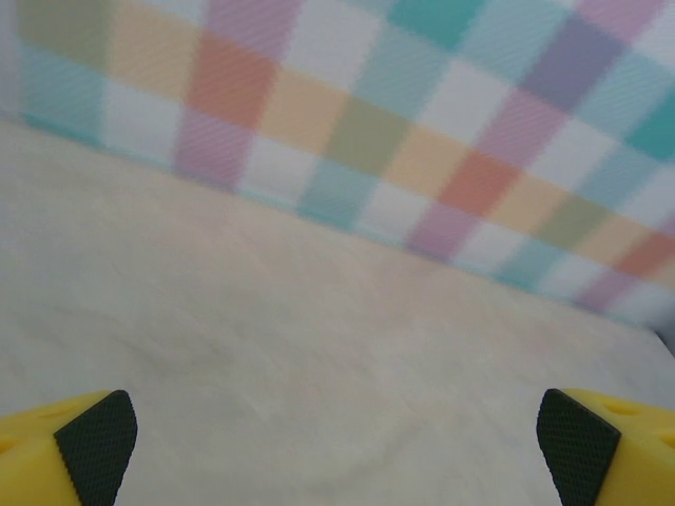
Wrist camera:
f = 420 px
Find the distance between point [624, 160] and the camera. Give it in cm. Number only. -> 55.4
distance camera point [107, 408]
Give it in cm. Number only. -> 8.3
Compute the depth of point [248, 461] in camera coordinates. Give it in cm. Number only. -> 31.4
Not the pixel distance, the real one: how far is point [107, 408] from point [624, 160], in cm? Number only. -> 66.5
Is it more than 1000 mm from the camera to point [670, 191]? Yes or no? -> No
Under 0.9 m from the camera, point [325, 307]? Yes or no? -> Yes
